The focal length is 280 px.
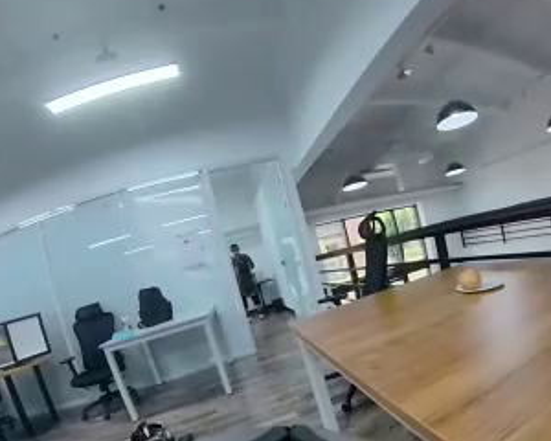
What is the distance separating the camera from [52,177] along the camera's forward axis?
125.02 inches

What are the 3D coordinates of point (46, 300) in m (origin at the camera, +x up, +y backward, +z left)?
(-0.844, -2.867, 2.917)

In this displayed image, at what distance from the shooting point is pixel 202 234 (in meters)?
3.453

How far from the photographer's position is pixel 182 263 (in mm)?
3322

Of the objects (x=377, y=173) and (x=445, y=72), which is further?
(x=377, y=173)

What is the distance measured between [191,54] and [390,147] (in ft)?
16.818

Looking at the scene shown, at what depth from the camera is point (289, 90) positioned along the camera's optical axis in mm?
3519

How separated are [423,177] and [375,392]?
7.329 meters

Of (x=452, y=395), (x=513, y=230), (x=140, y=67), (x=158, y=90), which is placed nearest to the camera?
(x=452, y=395)

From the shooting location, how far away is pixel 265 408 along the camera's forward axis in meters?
1.717

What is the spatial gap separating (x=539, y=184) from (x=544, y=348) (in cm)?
681.5

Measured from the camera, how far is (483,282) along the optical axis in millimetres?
769

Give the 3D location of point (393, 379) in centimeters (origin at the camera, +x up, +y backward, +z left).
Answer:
(-25.7, -38.4, -20.0)

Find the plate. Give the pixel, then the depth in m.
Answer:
(483, 289), 0.695 m

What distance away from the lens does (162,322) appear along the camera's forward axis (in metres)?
2.580

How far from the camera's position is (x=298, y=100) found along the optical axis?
3.294 m

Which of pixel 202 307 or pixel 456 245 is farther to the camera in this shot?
pixel 456 245

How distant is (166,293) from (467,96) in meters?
6.380
